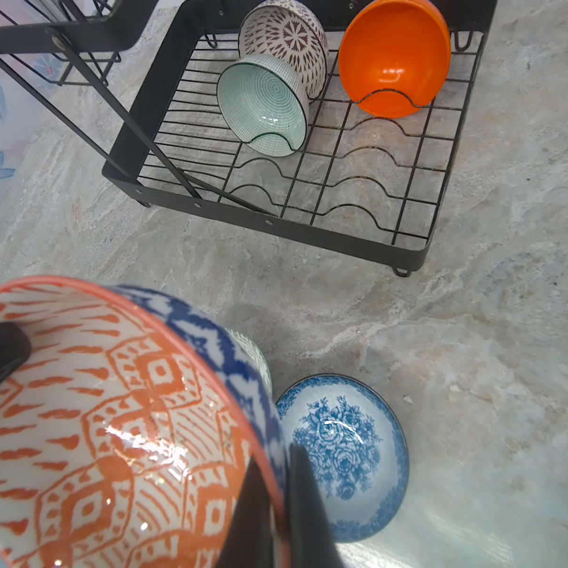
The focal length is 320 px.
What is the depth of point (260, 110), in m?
0.395
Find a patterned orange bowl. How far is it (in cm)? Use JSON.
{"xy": [103, 450], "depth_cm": 13.2}
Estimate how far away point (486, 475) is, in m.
0.269
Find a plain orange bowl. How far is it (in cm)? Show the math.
Position in the image: (394, 50)
Opposite edges: (338, 59), (450, 59)
Apparent size = 450 - 338 = 112 px
Actual size: about 11.0 cm
Distance from the camera = focal length * actual size / apparent size = 320 * 11.0 / 112 = 31.4 cm
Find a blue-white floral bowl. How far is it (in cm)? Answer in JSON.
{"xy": [337, 419], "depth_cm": 30.7}
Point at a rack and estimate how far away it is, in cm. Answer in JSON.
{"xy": [353, 196], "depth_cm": 37.1}
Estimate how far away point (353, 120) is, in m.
0.385
